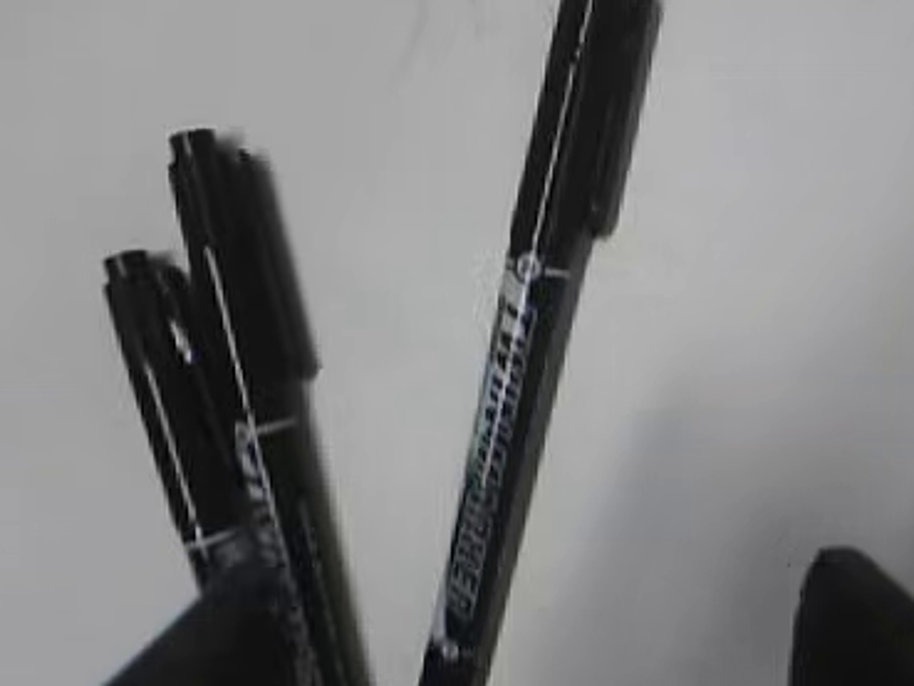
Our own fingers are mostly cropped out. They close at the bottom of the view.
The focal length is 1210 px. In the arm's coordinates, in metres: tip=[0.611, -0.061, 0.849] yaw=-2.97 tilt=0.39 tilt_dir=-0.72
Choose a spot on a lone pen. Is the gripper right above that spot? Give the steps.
Lone pen: at (516, 367)
Going straight down, the gripper lands at: (650, 509)
Gap right in the picture ≈ -0.019 m
Gap up in the picture ≈ 0.023 m
Picture right, in the arm's axes = (cos(yaw), sin(yaw)) = (cos(-2.97), sin(-2.97)) = (-0.985, -0.171)
Picture up, in the arm's axes = (-sin(yaw), cos(yaw)) = (0.171, -0.985)
Move = gap right · picture right + gap up · picture up = -0.019 · (-0.985, -0.171) + 0.023 · (0.171, -0.985) = (0.023, -0.019) m
New position = tip + move = (0.611, -0.061) + (0.023, -0.019) = (0.634, -0.080) m
Distance to move = √(0.023² + (-0.019)²) = 0.030 m
Lined up (within 0.02 m)? 0.030 ≥ 0.02, so no
